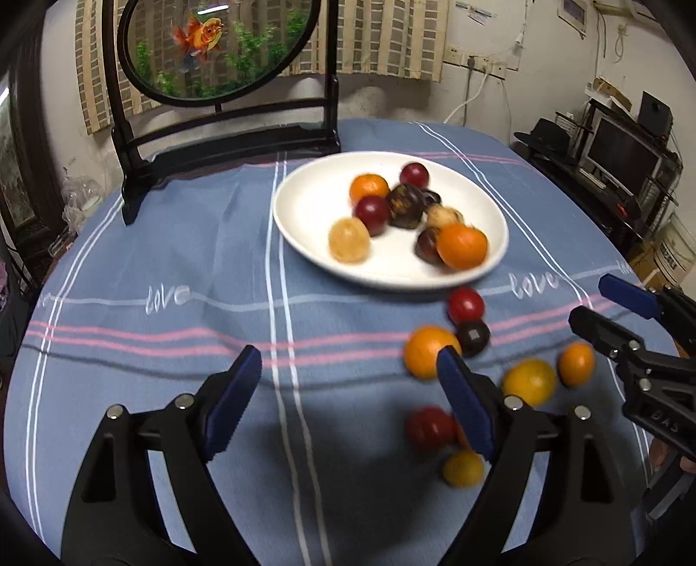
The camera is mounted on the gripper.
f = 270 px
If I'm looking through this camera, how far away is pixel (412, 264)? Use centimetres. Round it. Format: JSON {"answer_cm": 24}
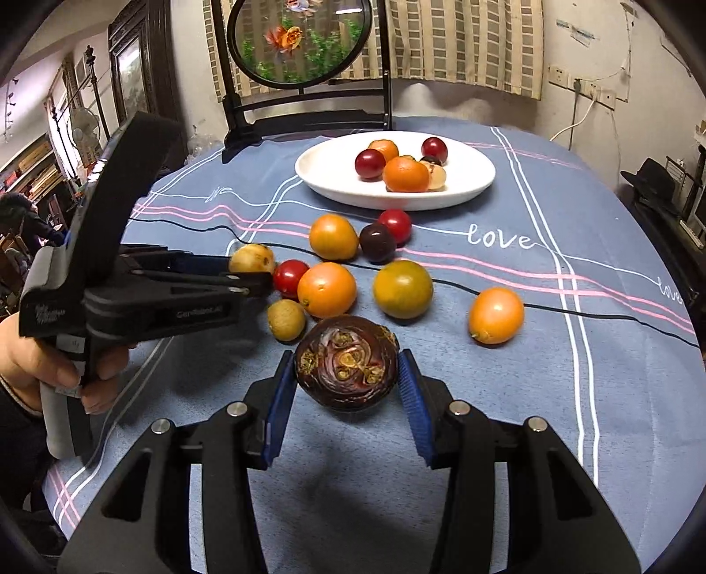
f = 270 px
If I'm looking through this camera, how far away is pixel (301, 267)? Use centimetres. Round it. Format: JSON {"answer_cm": 20}
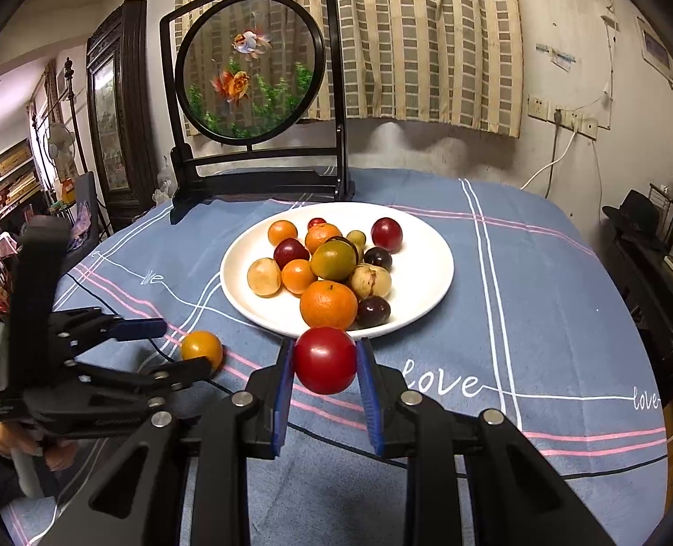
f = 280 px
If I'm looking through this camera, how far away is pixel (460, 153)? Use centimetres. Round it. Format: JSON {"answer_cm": 90}
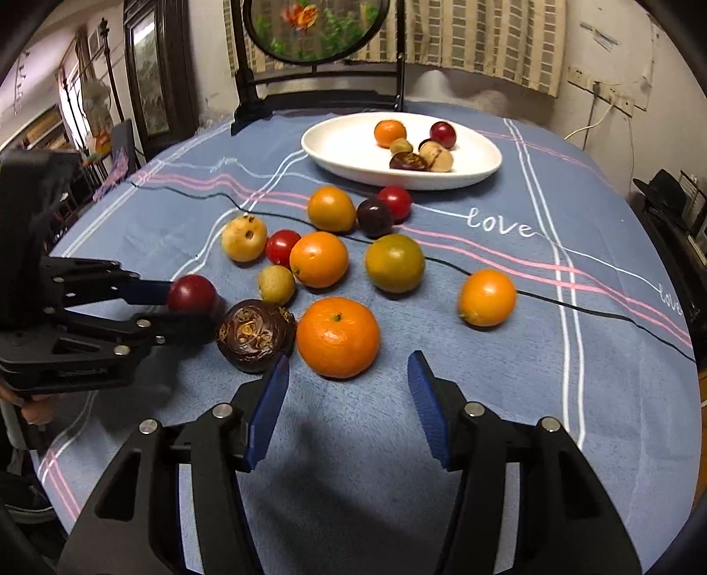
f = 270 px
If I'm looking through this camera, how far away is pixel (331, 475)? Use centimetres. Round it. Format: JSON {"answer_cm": 11}
